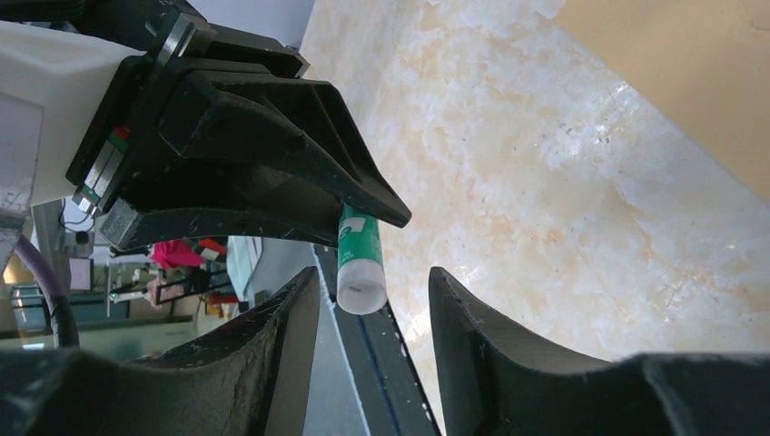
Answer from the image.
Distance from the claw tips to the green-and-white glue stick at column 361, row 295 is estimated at 0.4 in.
